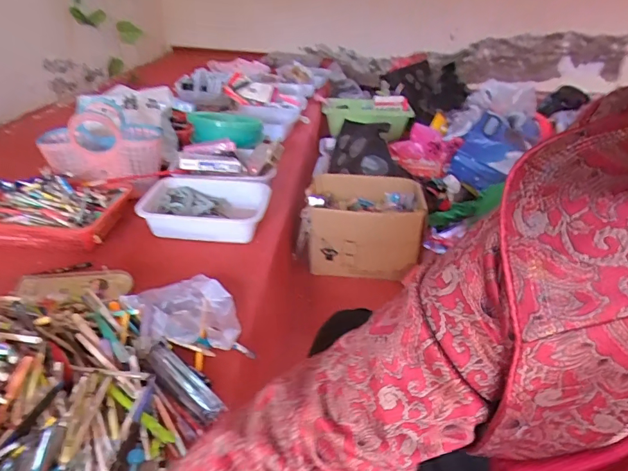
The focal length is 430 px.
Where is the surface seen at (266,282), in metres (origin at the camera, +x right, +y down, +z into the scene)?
(-0.117, 0.116, 1.056)

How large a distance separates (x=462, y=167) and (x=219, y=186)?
2.817 ft

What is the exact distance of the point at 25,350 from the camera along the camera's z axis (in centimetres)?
55.6

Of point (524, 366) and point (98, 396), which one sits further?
point (98, 396)

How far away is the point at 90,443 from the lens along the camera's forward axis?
0.54 metres

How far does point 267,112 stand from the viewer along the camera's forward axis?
5.688 feet

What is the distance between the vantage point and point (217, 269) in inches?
39.44

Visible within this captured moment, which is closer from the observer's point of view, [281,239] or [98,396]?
[98,396]

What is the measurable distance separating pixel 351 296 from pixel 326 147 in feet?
2.72

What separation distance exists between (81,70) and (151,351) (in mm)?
1917

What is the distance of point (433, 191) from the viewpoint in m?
1.50

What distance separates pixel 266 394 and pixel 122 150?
38.68 inches

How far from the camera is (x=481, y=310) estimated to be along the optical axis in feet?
0.67

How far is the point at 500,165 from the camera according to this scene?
1.47 meters

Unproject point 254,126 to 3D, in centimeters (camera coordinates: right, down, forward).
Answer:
(-18.7, -34.2, 135.2)

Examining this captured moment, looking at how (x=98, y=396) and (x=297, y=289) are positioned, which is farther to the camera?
(x=297, y=289)

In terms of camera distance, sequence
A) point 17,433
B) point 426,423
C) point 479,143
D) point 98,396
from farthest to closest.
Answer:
1. point 479,143
2. point 98,396
3. point 17,433
4. point 426,423

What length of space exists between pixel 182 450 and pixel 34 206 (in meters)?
0.71

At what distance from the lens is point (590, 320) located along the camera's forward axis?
0.523 feet

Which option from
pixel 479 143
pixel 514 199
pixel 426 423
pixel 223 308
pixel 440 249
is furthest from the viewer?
pixel 479 143

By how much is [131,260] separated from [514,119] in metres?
1.64

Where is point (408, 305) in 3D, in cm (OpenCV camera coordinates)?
(5.0, 3.7, 22.9)

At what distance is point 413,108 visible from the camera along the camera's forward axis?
2339 mm
